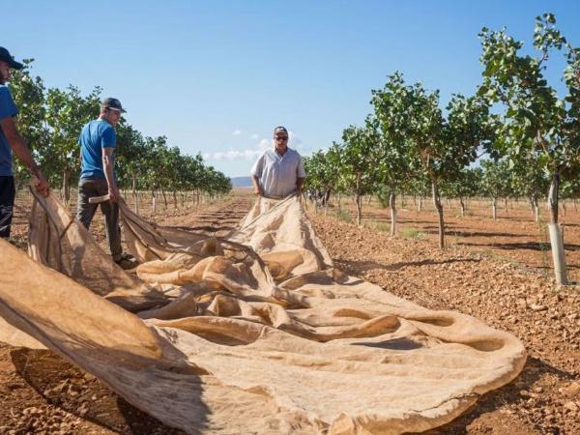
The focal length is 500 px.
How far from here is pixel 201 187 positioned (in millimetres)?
54730

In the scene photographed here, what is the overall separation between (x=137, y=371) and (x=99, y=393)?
24 cm

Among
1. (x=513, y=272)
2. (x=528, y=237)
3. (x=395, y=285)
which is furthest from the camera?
(x=528, y=237)

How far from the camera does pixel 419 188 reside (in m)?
37.8

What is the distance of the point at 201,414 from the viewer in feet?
8.24

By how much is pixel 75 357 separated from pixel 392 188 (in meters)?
17.1

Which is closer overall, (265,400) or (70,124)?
(265,400)

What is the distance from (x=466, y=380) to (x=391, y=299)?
2.15 metres

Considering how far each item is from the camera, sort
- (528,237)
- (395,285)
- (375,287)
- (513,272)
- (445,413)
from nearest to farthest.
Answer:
(445,413), (375,287), (395,285), (513,272), (528,237)

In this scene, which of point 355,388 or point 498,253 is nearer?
point 355,388

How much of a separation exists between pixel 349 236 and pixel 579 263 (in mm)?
6683

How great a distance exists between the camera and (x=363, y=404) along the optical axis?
8.95 ft

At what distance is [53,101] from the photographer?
1743 cm

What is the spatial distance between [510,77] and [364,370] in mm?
6612

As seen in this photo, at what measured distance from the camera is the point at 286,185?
755 centimetres

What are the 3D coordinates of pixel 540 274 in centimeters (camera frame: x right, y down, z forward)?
(435, 98, 869)

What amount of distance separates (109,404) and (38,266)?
850 millimetres

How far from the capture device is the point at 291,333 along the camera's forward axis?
3846 millimetres

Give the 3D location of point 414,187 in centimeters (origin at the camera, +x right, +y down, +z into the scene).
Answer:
(773, -189, 3118)

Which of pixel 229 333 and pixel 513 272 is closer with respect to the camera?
pixel 229 333

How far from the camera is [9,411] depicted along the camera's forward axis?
253 cm

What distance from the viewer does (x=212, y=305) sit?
13.8 feet

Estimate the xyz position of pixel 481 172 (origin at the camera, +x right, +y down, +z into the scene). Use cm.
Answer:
(1826, -427, 4767)
